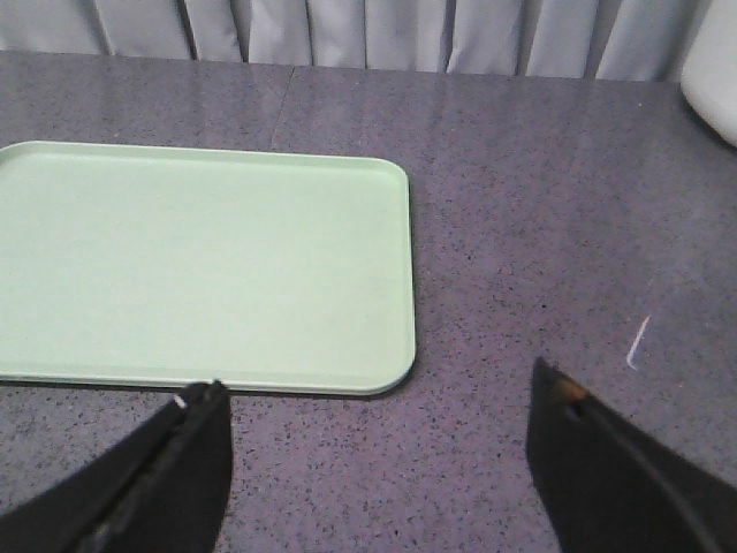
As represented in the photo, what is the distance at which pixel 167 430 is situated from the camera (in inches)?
3.59

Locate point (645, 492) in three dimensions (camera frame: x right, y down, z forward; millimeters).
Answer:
(35, 29, 72)

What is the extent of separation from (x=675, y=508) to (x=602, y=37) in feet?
2.416

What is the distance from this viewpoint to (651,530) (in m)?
0.069

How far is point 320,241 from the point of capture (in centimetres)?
45.4

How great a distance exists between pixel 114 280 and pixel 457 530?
0.286 meters

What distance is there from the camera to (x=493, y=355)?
0.376m

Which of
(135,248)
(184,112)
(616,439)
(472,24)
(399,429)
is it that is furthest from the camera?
(472,24)

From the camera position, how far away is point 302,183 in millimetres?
514

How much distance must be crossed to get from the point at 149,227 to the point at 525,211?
1.042 ft

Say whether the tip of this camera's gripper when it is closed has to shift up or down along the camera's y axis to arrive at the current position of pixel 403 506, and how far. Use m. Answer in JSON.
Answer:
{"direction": "down", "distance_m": 0.095}

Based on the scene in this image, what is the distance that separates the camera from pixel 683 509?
0.067 meters

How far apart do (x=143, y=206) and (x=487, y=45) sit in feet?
1.495

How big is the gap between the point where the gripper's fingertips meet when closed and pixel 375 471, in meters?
0.212

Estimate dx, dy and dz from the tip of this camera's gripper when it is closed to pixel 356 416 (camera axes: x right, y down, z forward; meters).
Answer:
(-0.008, 0.059, 0.220)

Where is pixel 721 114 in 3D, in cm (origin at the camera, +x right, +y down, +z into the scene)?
(35.4, -14.7, 56.8)

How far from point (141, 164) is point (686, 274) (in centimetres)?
47.4

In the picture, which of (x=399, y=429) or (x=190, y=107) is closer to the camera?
(x=399, y=429)

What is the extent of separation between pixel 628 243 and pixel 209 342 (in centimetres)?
33.9

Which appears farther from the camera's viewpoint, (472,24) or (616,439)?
(472,24)

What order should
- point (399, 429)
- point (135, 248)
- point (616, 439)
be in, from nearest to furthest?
point (616, 439), point (399, 429), point (135, 248)

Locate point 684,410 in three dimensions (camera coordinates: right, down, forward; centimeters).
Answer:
(19.4, 9.0, 34.8)

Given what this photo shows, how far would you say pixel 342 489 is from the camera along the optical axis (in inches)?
11.97

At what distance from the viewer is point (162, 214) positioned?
471 mm

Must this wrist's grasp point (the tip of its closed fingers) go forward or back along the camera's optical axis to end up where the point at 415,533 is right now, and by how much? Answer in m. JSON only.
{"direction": "forward", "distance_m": 0.171}

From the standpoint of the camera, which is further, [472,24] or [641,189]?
[472,24]

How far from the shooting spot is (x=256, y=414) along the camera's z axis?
1.103 feet
